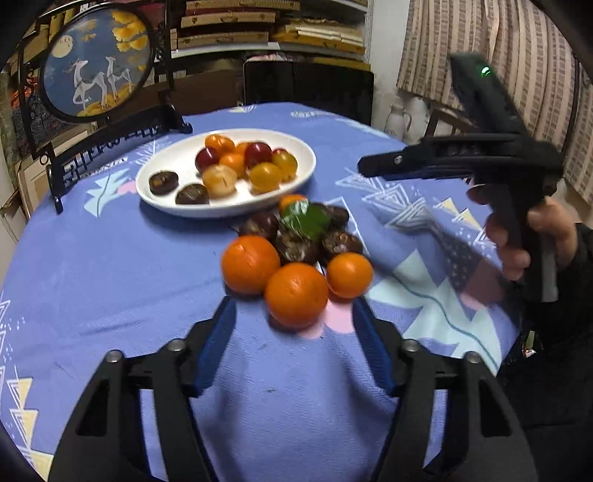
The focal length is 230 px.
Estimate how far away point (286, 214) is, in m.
0.205
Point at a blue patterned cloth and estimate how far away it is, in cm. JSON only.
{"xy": [99, 277], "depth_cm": 17.5}
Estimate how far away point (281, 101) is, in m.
1.176
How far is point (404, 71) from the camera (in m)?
1.098
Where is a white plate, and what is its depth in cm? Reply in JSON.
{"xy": [178, 158], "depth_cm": 32.9}
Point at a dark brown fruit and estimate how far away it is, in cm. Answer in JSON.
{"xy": [163, 183], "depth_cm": 25.5}
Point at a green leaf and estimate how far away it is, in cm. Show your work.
Position in the image: (307, 220)
Opposite edges: (286, 206), (326, 230)
Size in pixels = √((326 − 286)² + (230 − 206)²) = 47 px
Actual size ≈ 4.3 cm
Distance = focal length × actual size ÷ size in pixels = 230 × 4.3 ÷ 47 = 21.0 cm
